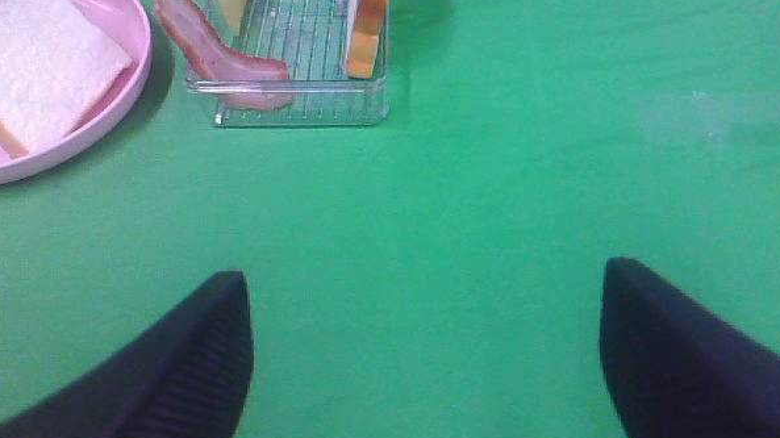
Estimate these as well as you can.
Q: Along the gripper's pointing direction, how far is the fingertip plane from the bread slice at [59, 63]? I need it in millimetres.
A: 357
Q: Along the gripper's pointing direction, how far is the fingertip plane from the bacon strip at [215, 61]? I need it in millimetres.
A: 339
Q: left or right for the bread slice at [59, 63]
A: left
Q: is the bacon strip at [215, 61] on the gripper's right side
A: nope
